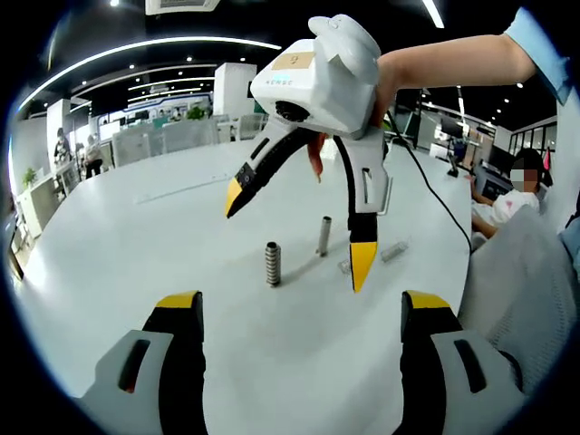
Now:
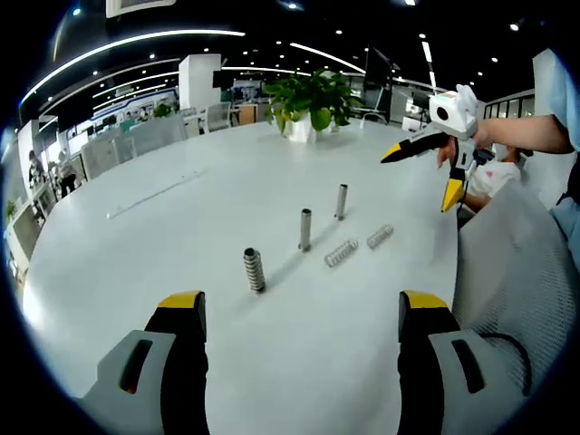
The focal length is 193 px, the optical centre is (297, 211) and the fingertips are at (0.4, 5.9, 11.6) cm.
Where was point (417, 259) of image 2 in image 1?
[427, 277]
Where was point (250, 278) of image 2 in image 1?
[268, 270]
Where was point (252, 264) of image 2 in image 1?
[272, 256]
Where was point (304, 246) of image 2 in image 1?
[321, 251]
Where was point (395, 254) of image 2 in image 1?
[407, 270]
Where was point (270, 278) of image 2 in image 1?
[286, 275]
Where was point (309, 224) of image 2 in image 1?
[328, 230]
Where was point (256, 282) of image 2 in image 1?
[273, 275]
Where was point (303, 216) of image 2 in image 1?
[323, 222]
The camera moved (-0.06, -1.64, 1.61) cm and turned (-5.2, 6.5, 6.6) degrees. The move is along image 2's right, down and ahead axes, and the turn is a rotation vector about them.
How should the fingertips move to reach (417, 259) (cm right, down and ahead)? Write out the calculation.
Same point in image 1: (427, 277)
Lens distortion: too large to triangulate
Depth by eye ≈ 22.5 cm
Right of the camera ≈ 16.7 cm
Down from the camera ≈ 6.7 cm
Offset = (right, down, depth) − fingertips = (16.7, 6.7, 22.5) − (0.4, 5.9, 11.6) = (16.3, 0.8, 10.9) cm
Would the fingertips close on that exact spot? no
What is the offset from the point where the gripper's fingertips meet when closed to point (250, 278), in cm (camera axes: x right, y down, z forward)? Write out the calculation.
Same point in image 1: (268, 270)
Lens distortion: too large to triangulate
Depth by eye ≈ 17.7 cm
Right of the camera ≈ -4.6 cm
Down from the camera ≈ 6.6 cm
Offset = (right, down, depth) − fingertips = (-4.6, 6.6, 17.7) − (0.4, 5.9, 11.6) = (-5.0, 0.7, 6.1) cm
Would the fingertips close on that exact spot? no
